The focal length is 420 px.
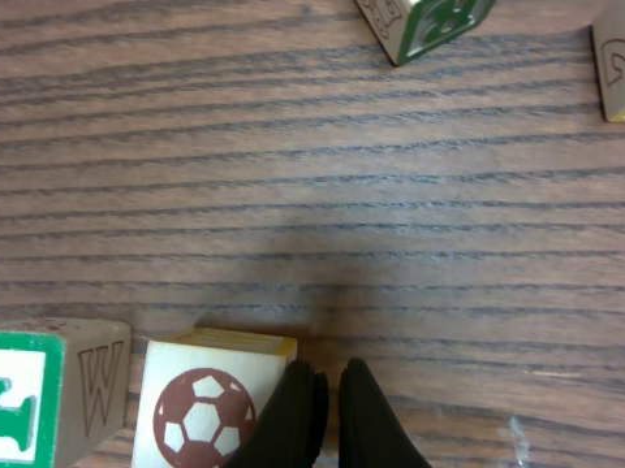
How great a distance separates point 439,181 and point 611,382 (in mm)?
70

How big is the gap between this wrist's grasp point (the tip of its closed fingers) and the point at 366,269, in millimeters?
36

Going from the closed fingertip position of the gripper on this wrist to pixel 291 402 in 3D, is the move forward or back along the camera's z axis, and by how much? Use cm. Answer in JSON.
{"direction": "back", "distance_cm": 2.0}

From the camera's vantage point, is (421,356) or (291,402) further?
(421,356)

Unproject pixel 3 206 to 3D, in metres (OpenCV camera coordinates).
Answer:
(-0.092, -0.008, 0.126)

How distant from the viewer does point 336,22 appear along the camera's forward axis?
126 mm

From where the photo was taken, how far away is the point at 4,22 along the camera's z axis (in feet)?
0.436

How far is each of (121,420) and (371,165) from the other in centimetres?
9.8

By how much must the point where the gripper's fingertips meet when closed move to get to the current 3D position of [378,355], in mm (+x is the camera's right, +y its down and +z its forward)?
(18, -1, 19)

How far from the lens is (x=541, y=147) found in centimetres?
11.8

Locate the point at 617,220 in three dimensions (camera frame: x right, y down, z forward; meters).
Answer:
(0.084, -0.004, 0.114)

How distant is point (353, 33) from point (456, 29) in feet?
0.096

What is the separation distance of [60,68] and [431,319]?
133 mm

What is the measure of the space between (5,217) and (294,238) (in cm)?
8.6

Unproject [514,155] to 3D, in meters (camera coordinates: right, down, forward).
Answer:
(0.057, -0.022, 0.118)

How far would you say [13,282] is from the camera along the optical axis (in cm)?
12.3

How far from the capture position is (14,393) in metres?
0.089

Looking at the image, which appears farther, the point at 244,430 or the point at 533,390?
the point at 533,390

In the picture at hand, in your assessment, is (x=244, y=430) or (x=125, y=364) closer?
(x=244, y=430)

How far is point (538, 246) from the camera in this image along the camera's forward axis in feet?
0.377

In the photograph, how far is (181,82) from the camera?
0.416ft

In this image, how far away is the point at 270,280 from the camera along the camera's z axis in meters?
0.118

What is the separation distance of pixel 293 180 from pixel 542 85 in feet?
0.252

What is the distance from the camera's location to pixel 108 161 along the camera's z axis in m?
0.125

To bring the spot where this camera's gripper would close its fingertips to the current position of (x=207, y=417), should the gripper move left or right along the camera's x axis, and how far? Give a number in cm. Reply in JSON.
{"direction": "left", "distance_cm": 2.1}
